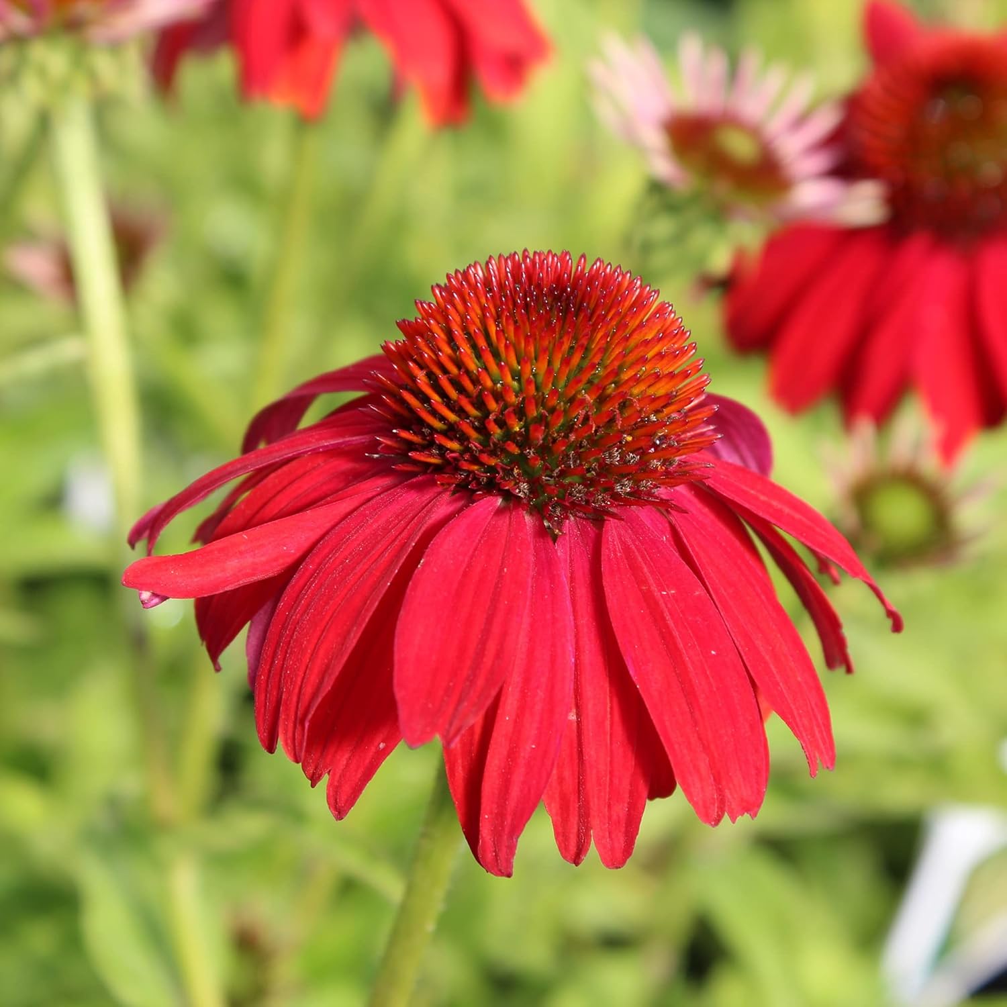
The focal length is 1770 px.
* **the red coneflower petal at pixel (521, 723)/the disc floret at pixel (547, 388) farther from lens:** disc floret
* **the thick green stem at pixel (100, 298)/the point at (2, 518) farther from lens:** point at (2, 518)
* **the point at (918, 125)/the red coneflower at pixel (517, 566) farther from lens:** point at (918, 125)
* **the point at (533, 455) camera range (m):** 0.196
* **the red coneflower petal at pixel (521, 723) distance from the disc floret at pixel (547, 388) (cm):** 4.4
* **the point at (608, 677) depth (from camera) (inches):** 7.1
